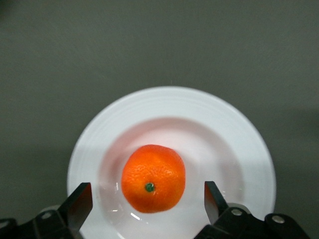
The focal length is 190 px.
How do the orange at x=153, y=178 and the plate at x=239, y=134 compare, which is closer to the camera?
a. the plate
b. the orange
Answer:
b
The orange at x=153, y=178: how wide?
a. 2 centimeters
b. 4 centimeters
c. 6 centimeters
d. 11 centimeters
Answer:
c
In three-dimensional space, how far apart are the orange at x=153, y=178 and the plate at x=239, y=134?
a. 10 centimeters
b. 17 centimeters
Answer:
a
